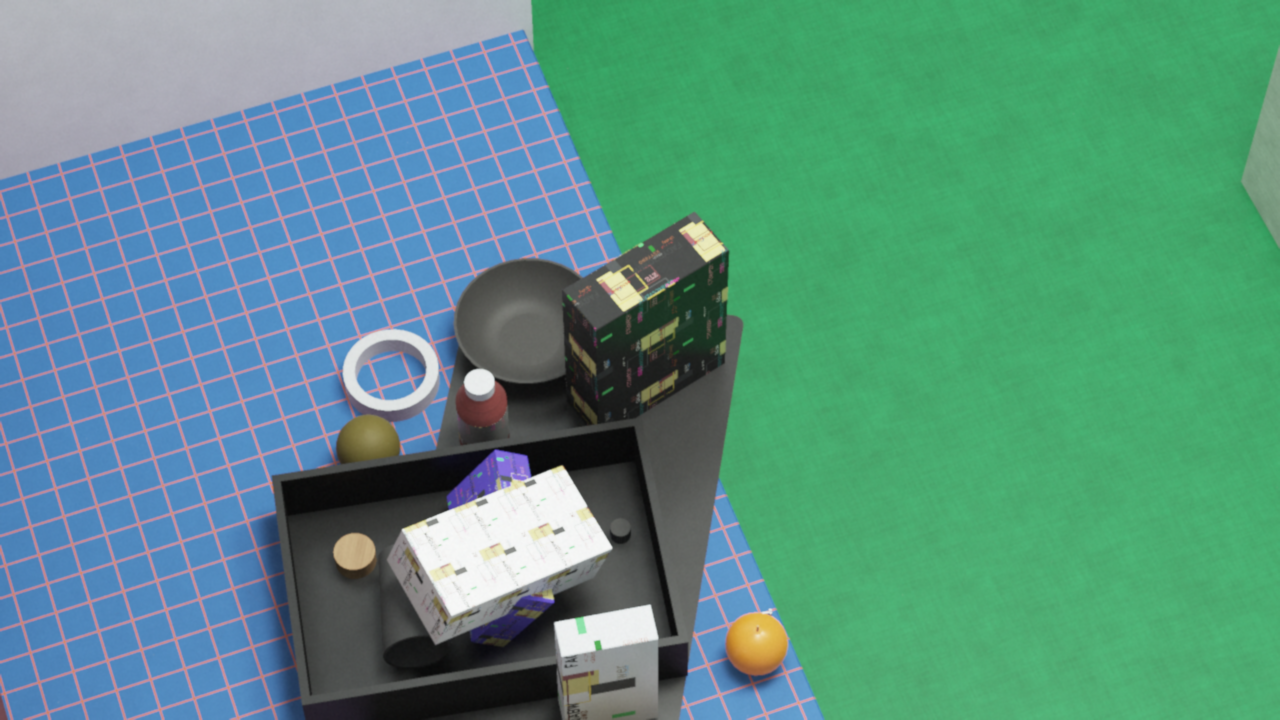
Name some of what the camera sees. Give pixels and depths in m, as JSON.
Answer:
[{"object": "cylinder", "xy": [355, 556], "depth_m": 3.103}, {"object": "bottle", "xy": [481, 409], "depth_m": 3.116}]

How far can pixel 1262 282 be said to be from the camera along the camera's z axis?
4390 millimetres

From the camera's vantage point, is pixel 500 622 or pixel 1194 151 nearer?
pixel 500 622

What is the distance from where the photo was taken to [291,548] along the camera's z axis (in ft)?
10.203

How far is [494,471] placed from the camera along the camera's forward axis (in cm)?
307.1

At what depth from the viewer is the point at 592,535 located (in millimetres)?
3011

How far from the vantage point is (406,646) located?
3.064 m

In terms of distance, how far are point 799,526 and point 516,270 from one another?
102.2 cm

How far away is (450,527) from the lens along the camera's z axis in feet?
9.737

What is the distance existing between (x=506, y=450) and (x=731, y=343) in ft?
0.972

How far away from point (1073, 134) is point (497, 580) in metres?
1.841

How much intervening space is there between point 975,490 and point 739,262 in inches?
19.43

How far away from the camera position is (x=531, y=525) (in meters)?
2.996

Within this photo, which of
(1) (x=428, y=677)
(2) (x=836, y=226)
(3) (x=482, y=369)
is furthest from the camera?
(2) (x=836, y=226)

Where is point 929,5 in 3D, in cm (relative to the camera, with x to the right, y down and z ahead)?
(44.0, -53.9, 465.9)

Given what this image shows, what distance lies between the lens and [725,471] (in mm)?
4227

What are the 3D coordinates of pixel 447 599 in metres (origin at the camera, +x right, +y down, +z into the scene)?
(-0.184, 0.229, 2.927)

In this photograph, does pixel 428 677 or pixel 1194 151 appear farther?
pixel 1194 151
